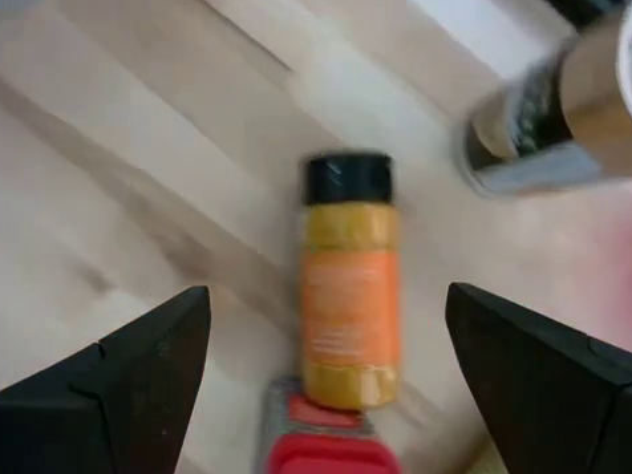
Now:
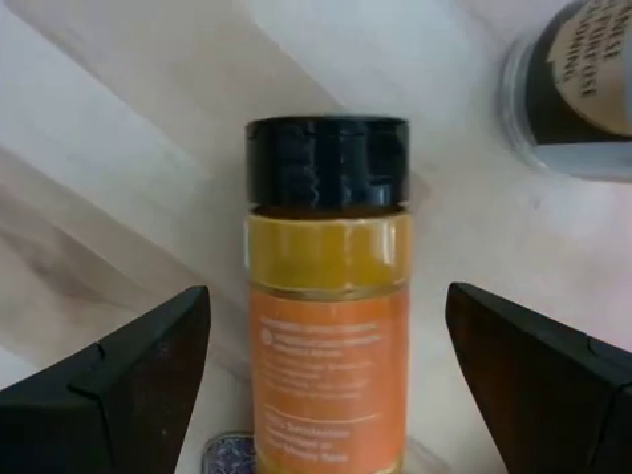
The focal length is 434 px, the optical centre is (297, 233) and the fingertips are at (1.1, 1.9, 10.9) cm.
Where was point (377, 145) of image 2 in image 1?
[375, 168]
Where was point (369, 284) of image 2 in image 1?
[370, 242]
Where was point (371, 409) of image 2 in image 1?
[374, 323]
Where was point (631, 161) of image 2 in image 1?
[518, 174]
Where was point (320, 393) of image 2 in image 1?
[343, 310]
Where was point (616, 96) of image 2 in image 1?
[503, 139]
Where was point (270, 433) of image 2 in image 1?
[313, 343]
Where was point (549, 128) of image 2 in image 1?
[478, 164]
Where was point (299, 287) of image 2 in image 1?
[330, 242]
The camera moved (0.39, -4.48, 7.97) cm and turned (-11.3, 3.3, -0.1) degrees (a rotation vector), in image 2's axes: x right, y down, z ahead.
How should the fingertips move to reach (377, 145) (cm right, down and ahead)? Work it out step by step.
Match in image 1: (375, 168)
Lens distortion: small
Without the rotation = (375, 168) rotated by (11.3, -3.3, 0.1) degrees = (353, 78)
Parallax in y = 78 - 145 = -67 px
Pixels from centre = 78 - 233 = -155 px
Depth = (focal length * move down - pixels from centre * move ahead) / parallax = (434 * (-4.48) - (-155) * 7.97) / (-67) = (-1944.32 - (-1235.35)) / (-67) = -708.97 / (-67) = 10.6 cm
Right of the camera = (x - centre x) * depth / focal length = (377 - 297) * 10.6 / 434 = 2.0 cm
Down from the camera = (y - centre y) * depth / focal length = (145 - 233) * 10.6 / 434 = -2.1 cm
From the fingertips = (right, down, depth) - fingertips = (2.0, -2.1, 10.6) - (1.1, 1.9, 10.9) = (0.9, -4.0, -0.3) cm
Is that point where the fingertips would close? no
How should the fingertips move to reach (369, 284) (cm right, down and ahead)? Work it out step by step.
Match in image 1: (370, 242)
Lens distortion: small
Without the rotation = (370, 242) rotated by (11.3, -3.3, 0.1) degrees = (345, 156)
Parallax in y = 156 - 284 = -128 px
Pixels from centre = 156 - 233 = -77 px
Depth = (focal length * move down - pixels from centre * move ahead) / parallax = (434 * (-4.48) - (-77) * 7.97) / (-128) = (-1944.32 - (-613.69)) / (-128) = -1330.63 / (-128) = 10.4 cm
Right of the camera = (x - centre x) * depth / focal length = (369 - 297) * 10.4 / 434 = 1.7 cm
Down from the camera = (y - centre y) * depth / focal length = (284 - 233) * 10.4 / 434 = 1.2 cm
From the fingertips = (right, down, depth) - fingertips = (1.7, 1.2, 10.4) - (1.1, 1.9, 10.9) = (0.6, -0.7, -0.5) cm
Is that point where the fingertips would close? yes
